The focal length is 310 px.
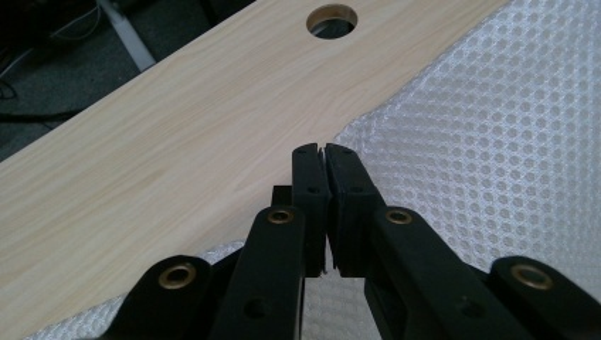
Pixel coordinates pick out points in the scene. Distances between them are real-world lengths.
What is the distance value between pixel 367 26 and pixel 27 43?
1.84 meters

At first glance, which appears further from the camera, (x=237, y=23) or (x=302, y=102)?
(x=237, y=23)

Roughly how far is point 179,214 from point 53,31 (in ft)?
5.99

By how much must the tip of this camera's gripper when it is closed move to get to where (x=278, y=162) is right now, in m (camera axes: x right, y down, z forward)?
(-0.027, -0.008, 0.129)

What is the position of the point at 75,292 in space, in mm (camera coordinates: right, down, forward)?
(-159, 87, 216)

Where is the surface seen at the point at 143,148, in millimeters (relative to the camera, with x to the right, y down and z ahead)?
(-135, -19, 264)

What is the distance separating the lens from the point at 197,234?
22.3 centimetres

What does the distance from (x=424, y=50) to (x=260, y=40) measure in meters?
0.15

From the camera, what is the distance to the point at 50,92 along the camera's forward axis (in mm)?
1310

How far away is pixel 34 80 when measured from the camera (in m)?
1.36

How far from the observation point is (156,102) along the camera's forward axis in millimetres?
286

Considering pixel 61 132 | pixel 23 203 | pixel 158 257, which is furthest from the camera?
pixel 61 132

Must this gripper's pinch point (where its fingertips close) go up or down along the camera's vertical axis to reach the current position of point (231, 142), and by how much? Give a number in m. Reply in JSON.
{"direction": "up", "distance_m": 0.025}

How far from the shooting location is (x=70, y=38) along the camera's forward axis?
1449mm

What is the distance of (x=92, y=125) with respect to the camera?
0.28 meters

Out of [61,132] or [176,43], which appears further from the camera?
[176,43]

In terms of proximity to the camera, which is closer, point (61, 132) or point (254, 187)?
point (254, 187)

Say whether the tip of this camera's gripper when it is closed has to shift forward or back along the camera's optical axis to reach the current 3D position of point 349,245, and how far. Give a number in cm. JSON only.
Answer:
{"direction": "back", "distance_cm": 2.8}

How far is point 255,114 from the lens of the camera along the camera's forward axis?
0.868 ft

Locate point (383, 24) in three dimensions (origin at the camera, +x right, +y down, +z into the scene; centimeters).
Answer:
(7.9, -13.9, 29.2)

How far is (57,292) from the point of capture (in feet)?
0.71

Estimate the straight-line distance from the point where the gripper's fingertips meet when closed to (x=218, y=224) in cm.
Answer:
13.7

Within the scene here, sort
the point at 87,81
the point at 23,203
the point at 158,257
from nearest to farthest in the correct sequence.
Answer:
1. the point at 158,257
2. the point at 23,203
3. the point at 87,81

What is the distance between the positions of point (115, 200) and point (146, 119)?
0.08 metres

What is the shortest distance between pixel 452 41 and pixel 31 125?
5.152 ft

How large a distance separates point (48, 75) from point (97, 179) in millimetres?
1517

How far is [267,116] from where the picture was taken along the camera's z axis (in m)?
0.26
